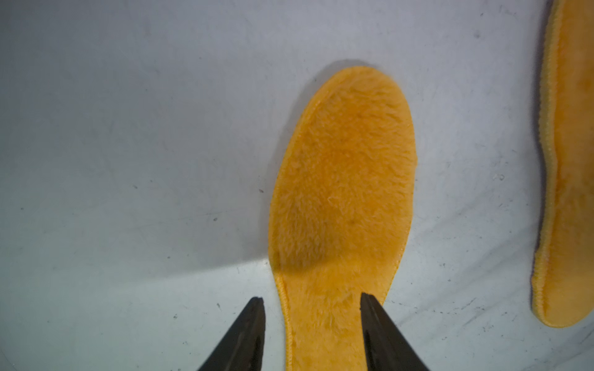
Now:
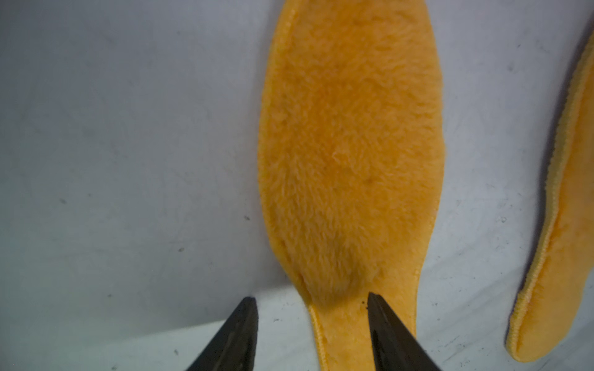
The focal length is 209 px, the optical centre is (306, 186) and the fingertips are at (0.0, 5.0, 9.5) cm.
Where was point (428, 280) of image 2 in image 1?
[430, 240]
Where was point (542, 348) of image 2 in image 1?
[575, 311]
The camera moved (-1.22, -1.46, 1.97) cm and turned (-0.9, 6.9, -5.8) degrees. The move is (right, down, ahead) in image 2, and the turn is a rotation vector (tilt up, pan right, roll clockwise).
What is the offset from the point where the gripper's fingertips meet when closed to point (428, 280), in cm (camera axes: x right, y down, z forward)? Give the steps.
Same point in image 1: (430, 240)
Lens distortion: small
Without the rotation = (430, 240) rotated by (0.9, -6.9, 5.8) degrees = (392, 244)
Disparity in x = 392 − 428 = -36 px
Pixels from centre = 392 − 306 = 86 px
Depth = (focal length × move right − pixels from centre × move ahead) / disparity = (209 × (-1.22) − 86 × 1.97) / (-36) = (-254.98 − 169.42) / (-36) = -424.4 / (-36) = 11.8 cm
Right of the camera ≈ 6.9 cm
Down from the camera ≈ 5.0 cm
From the fingertips = (right, down, depth) − fingertips = (6.9, 5.0, 11.8) − (0.0, 5.0, 9.5) = (6.9, 0.0, 2.3) cm
Between the fingers? no
